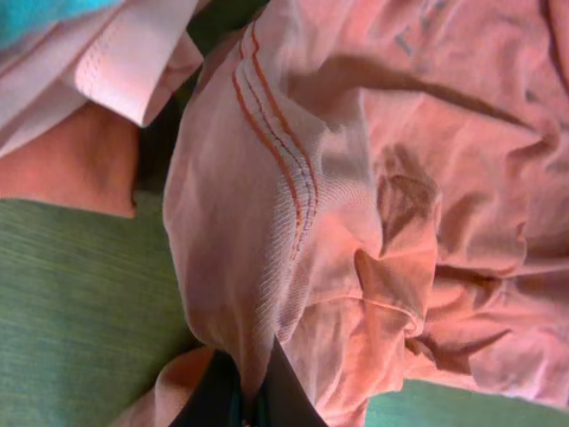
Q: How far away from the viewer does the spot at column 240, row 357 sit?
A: 7.7 centimetres
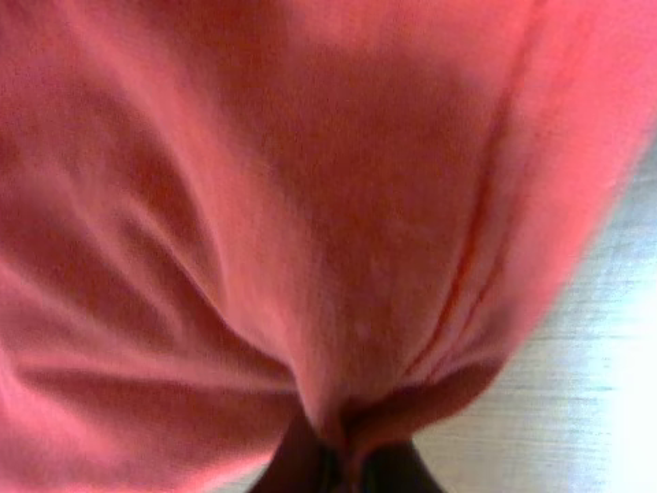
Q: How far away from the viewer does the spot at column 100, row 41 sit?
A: 9.3 centimetres
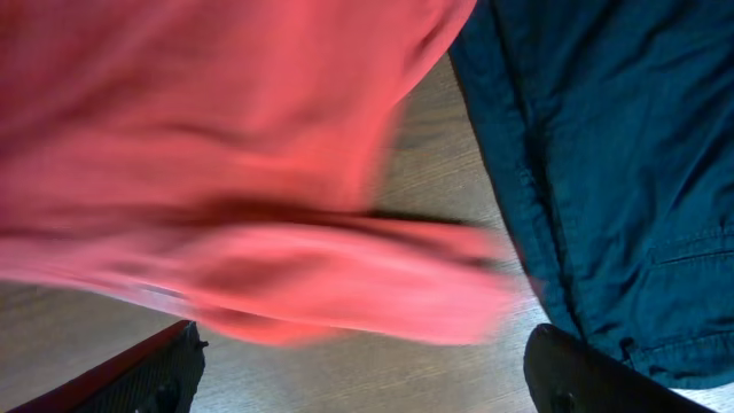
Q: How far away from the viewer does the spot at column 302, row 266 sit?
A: 30.0 centimetres
